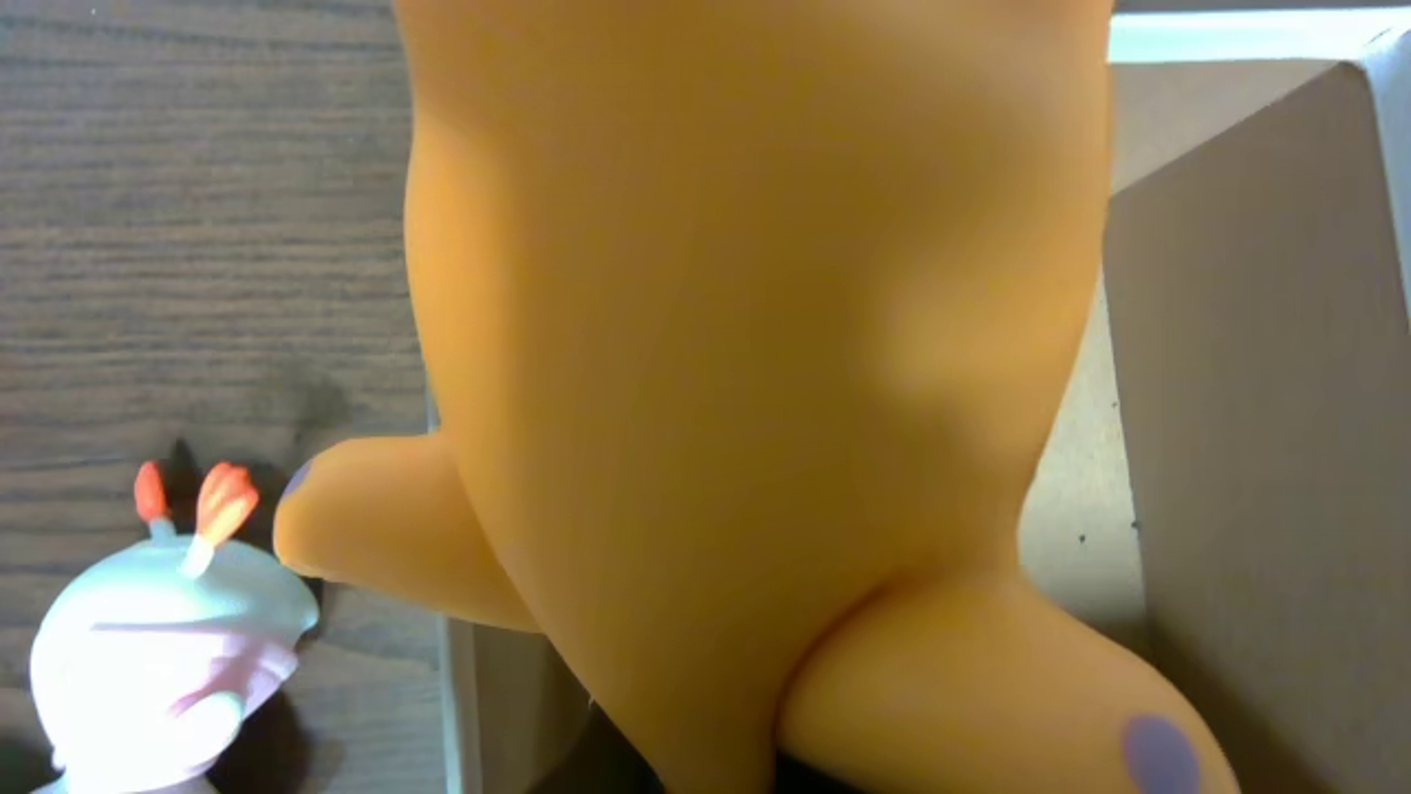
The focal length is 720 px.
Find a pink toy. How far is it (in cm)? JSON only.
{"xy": [173, 627], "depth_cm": 16.0}
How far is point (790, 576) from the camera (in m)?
0.060
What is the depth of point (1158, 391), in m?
0.207
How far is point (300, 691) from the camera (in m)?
0.204
